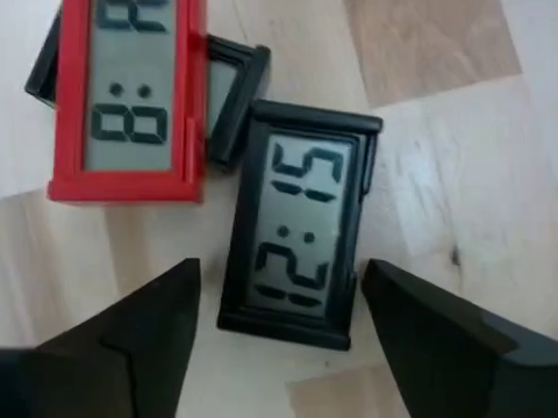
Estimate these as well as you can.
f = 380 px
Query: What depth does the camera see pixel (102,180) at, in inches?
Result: 3.3
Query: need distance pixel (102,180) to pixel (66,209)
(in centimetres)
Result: 3.8
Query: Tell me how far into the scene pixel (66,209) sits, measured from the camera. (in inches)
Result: 4.4
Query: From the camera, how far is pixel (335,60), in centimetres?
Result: 11.6
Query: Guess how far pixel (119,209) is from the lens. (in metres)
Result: 0.112
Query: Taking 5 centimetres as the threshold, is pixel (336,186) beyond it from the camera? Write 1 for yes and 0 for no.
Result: 1
